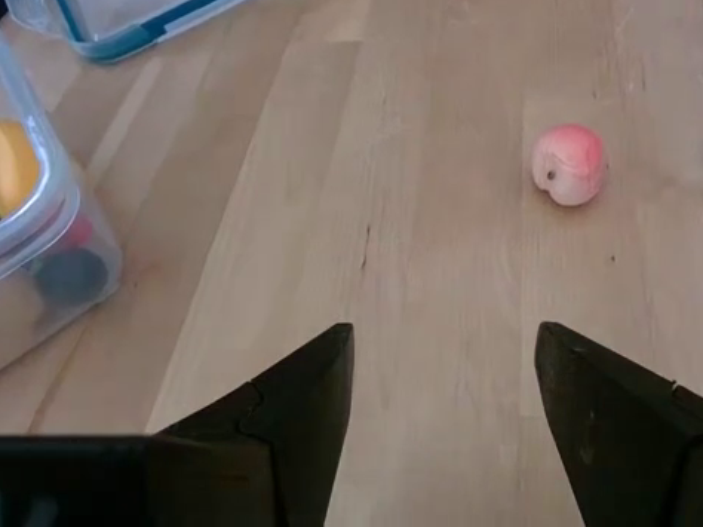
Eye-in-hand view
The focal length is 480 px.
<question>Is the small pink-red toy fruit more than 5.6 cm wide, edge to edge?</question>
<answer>No.</answer>
